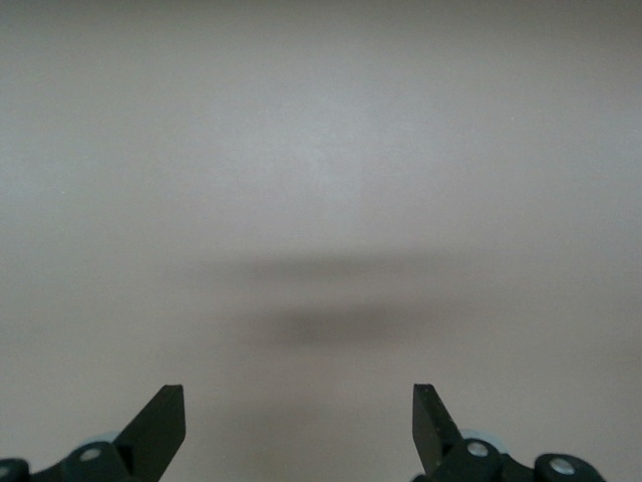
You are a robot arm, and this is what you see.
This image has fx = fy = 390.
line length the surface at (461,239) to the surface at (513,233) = 6.5 cm
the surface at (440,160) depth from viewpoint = 48.2 cm
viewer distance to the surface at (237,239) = 49.9 cm
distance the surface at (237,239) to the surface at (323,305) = 14.0 cm
